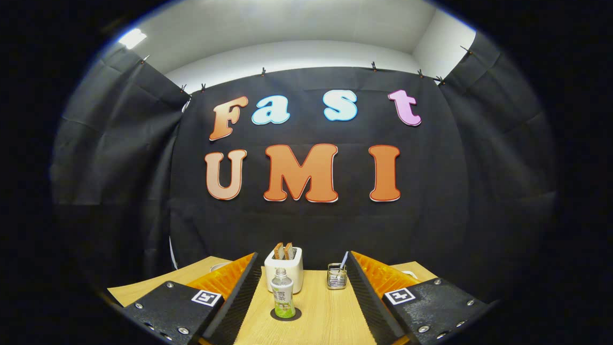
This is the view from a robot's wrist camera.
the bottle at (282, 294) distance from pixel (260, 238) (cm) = 52.0
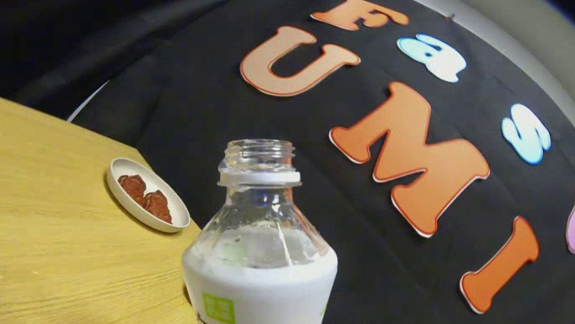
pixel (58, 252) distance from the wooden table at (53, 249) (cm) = 0.7
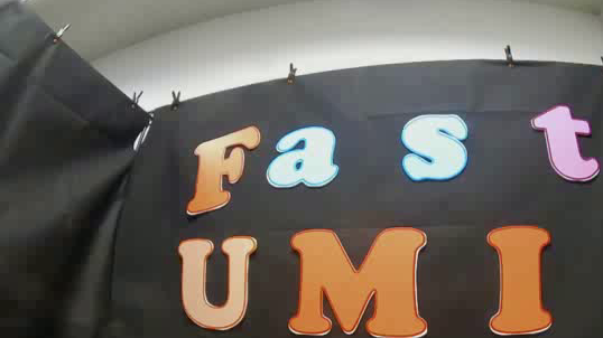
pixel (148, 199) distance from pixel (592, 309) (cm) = 149.2
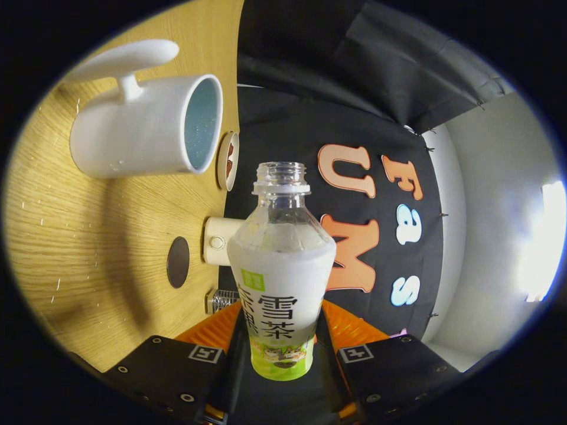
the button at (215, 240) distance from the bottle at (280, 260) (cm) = 36.5
